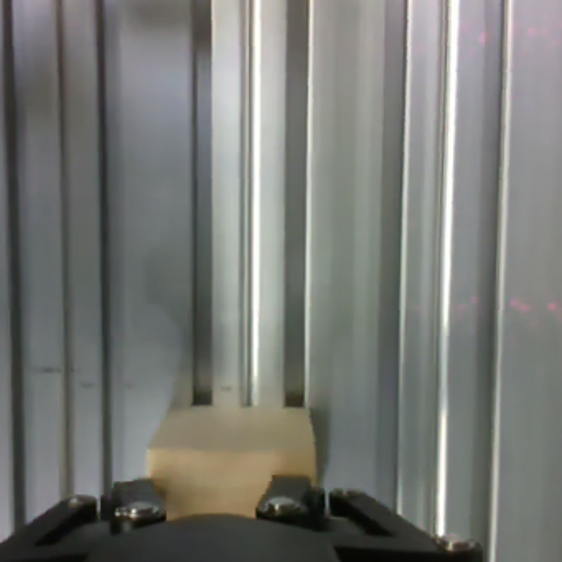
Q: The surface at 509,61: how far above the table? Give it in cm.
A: ~0.0cm.
